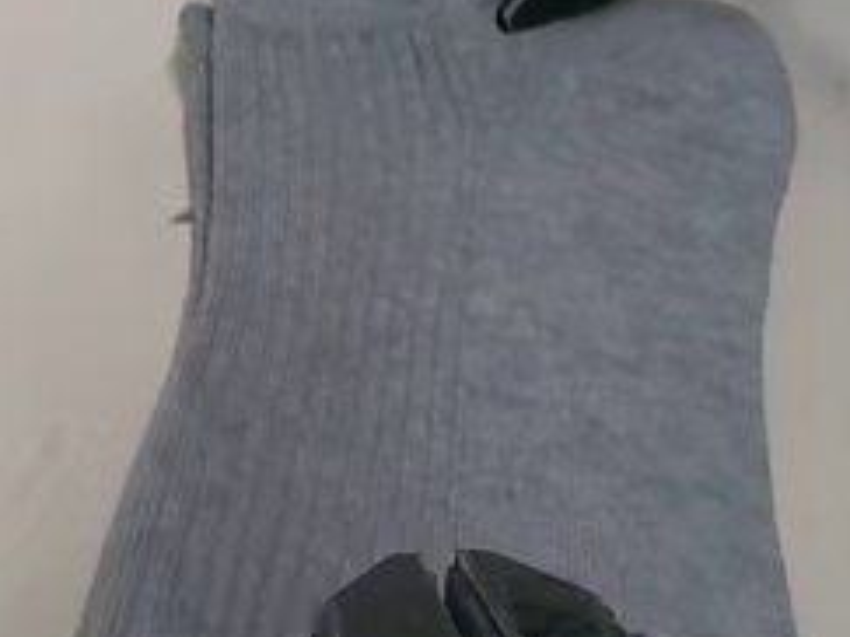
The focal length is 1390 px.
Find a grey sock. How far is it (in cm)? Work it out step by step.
Position in the image: (480, 246)
Endpoints: (125, 490), (764, 460)
Size in pixels = √((764 − 125)² + (490 − 460)²) = 640 px
Real size ≈ 7.7 cm
Distance = focal length × real size / size in pixels = 1390 × 7.7 / 640 = 16.7 cm
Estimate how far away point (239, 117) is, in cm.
19.4
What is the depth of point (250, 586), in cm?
13.5
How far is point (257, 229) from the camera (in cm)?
18.0
